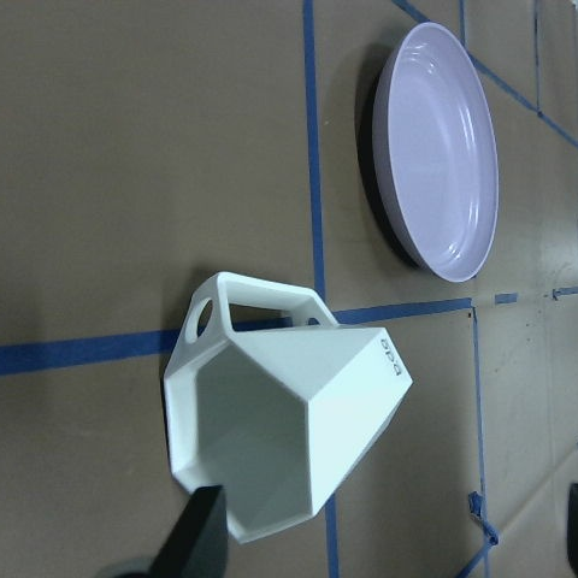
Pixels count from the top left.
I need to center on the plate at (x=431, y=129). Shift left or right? Right.
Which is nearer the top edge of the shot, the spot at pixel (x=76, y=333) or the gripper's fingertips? The spot at pixel (x=76, y=333).
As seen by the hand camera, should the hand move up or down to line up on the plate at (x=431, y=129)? Up.
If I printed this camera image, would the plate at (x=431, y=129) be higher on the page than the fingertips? Yes.
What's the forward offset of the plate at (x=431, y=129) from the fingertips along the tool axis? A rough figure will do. Approximately 31 centimetres.
